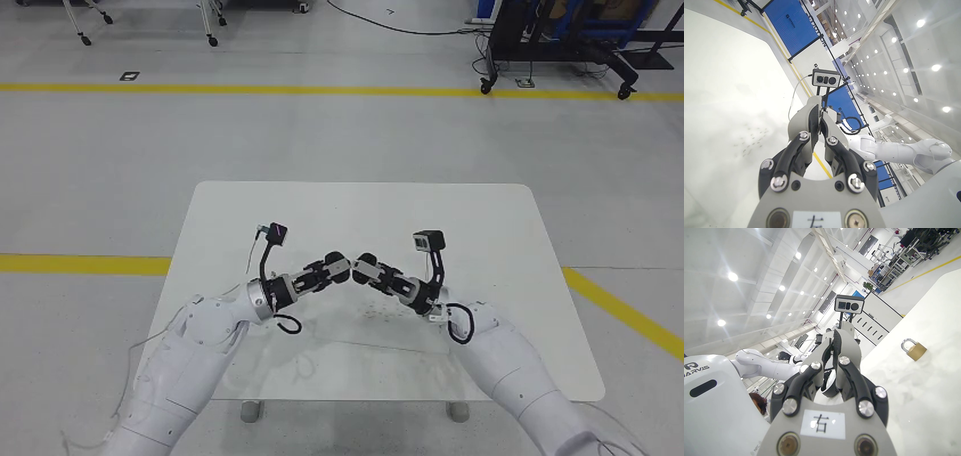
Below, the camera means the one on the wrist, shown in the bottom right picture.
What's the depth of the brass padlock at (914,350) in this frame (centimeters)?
27.4 cm
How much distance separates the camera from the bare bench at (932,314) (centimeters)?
33.1 cm
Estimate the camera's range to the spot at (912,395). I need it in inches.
8.7 in
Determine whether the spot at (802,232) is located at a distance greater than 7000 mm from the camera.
no
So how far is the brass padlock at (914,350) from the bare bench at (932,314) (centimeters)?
17.2 cm
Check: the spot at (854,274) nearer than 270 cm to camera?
no
